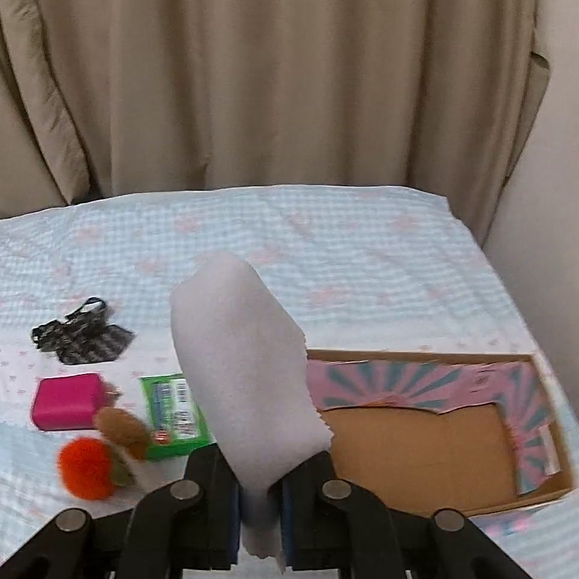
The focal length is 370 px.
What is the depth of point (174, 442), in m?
0.382
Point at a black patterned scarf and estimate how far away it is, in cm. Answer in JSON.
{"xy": [84, 334], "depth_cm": 48.6}
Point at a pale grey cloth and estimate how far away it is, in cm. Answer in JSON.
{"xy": [249, 376], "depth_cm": 9.2}
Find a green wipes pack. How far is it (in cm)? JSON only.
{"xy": [171, 406], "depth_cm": 41.3}
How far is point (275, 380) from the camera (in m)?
0.095
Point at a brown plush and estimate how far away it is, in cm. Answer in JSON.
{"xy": [123, 424], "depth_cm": 37.5}
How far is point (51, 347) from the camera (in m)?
0.482
